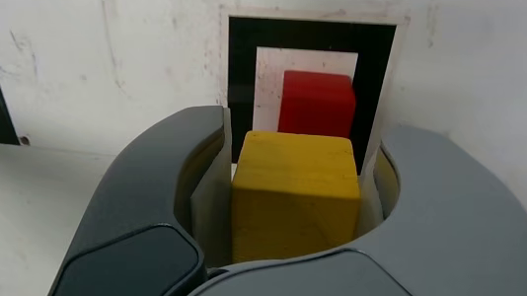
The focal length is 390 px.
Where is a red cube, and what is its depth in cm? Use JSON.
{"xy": [318, 100], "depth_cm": 20.9}
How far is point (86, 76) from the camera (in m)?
0.266
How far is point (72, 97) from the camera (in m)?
0.276
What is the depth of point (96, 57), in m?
0.257
